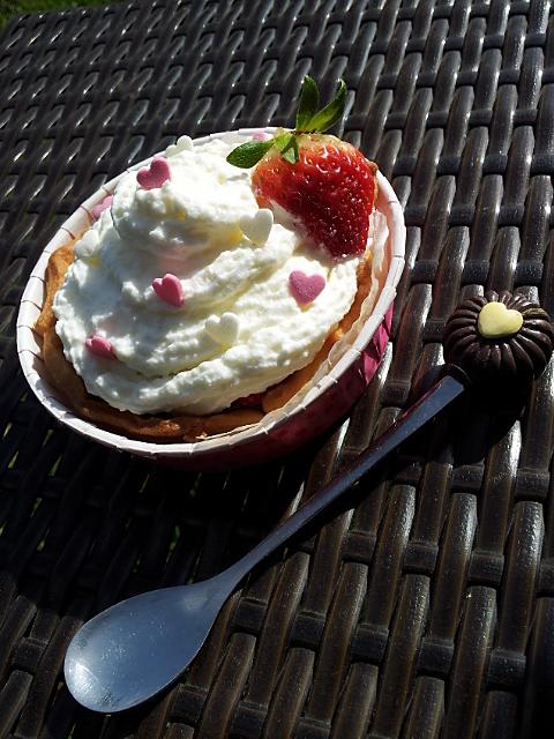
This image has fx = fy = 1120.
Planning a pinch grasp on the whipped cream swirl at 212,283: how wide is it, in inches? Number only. 2.6
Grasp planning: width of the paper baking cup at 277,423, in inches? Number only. 3.1
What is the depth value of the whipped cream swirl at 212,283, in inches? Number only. 9.4
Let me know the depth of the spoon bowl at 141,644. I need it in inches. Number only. 9.2
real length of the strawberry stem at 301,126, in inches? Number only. 1.2
